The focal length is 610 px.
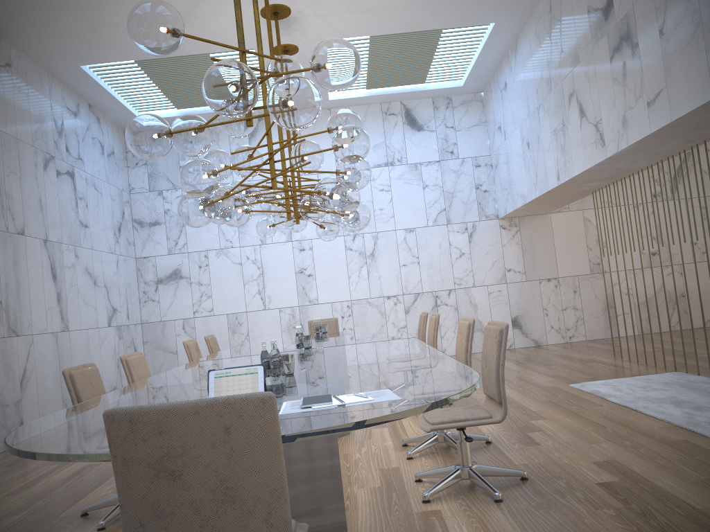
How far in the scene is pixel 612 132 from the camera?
665cm

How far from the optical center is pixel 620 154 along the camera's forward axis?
6.69m

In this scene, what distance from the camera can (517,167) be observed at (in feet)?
33.6

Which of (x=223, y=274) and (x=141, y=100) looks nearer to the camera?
(x=141, y=100)

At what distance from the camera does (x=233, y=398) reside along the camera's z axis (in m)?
1.74

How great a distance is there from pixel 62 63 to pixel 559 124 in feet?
22.7

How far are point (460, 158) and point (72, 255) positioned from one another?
279 inches

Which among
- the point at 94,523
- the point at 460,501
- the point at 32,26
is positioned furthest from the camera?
the point at 32,26

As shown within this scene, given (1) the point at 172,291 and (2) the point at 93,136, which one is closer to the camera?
(2) the point at 93,136

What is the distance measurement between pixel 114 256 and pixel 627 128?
8.31 m

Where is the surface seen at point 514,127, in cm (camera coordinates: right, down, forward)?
(264, -229, 1017)

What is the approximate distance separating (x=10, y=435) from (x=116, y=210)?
30.0ft

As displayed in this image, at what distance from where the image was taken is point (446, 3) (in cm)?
812

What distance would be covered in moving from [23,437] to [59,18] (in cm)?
659

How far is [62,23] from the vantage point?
296 inches

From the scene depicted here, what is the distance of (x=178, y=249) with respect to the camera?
11.8 m

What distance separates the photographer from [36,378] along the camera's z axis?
765 cm

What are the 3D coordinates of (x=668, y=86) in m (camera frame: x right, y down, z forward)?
(2.78, -1.59, 5.47)

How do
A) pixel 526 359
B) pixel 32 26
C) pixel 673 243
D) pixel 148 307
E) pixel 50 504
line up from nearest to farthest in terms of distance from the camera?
pixel 50 504 → pixel 673 243 → pixel 32 26 → pixel 526 359 → pixel 148 307

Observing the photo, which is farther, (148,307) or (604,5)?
(148,307)

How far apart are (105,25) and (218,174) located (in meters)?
4.63

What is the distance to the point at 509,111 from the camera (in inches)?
409

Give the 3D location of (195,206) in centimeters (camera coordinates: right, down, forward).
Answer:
(-118, -44, 458)
